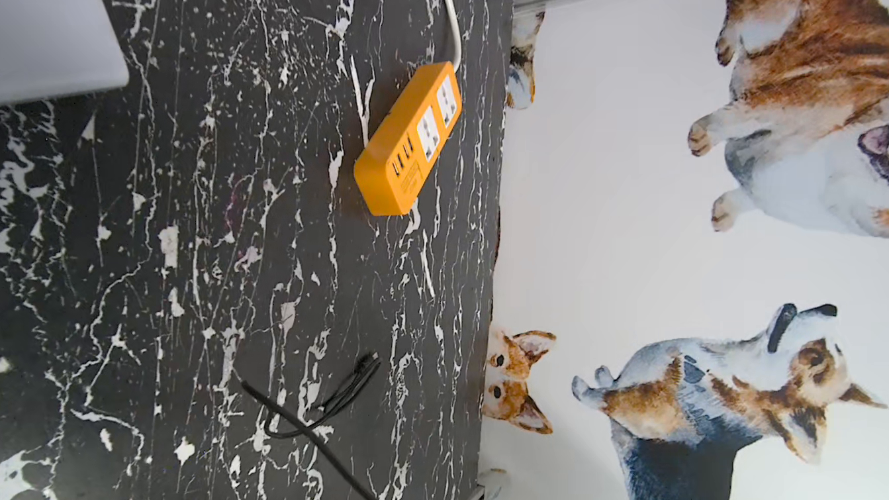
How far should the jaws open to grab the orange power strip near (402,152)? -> Around 5.6 cm.
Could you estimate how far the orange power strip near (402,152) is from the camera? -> Around 35.5 cm.
